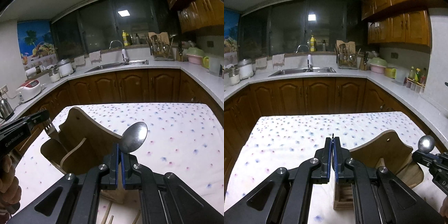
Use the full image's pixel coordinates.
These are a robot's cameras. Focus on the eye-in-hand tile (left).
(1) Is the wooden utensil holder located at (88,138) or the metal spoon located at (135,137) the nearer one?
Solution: The metal spoon.
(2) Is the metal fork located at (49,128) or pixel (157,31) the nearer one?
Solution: The metal fork located at (49,128).
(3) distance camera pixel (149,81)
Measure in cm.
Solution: 106.8cm.
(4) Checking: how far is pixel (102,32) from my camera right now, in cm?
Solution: 146.5cm.
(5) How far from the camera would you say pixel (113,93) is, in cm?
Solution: 127.4cm.
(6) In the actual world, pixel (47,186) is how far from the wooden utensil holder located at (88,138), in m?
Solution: 0.234m.
